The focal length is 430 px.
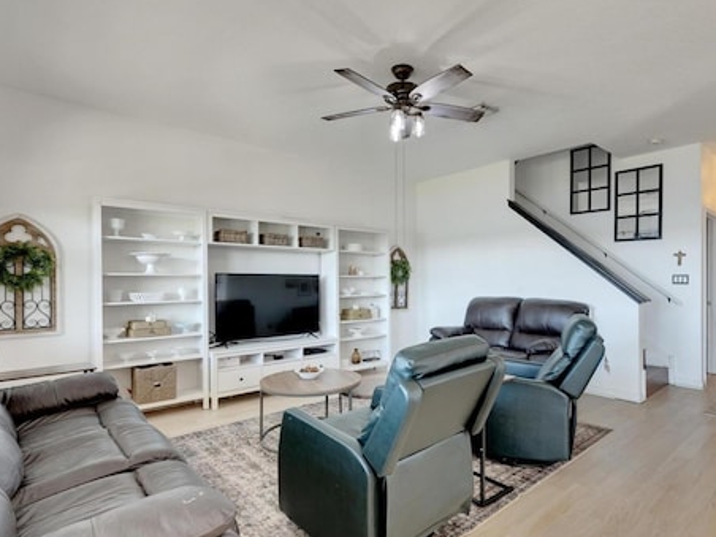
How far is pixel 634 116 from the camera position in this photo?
3.87m

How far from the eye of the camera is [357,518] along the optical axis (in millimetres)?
1768

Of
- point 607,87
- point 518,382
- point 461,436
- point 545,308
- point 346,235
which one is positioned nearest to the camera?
point 461,436

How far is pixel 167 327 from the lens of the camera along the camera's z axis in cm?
436

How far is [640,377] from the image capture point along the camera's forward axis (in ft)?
13.7

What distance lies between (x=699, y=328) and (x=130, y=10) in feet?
19.4

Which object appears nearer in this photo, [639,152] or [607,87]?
[607,87]

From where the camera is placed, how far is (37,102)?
3.94 meters

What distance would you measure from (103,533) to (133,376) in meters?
3.31

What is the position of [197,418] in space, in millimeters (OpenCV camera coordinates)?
(-1448, 1387, 4082)

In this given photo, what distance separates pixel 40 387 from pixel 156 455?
1.21 m

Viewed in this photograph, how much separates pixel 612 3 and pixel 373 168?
13.0 feet

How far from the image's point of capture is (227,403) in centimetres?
458

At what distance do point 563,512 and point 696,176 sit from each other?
432 centimetres

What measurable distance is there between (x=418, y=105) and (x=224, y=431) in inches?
120

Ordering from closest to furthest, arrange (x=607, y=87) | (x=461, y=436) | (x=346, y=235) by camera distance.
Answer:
1. (x=461, y=436)
2. (x=607, y=87)
3. (x=346, y=235)

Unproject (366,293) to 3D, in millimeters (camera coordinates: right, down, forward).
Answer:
(149, 349, 5832)

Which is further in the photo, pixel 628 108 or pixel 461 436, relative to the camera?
pixel 628 108

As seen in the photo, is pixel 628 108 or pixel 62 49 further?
pixel 628 108

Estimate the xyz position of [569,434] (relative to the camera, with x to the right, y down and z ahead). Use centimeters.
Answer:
(144, 112, 275)

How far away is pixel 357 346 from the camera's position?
19.5ft

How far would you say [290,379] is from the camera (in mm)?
3391

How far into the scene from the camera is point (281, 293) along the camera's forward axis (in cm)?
504
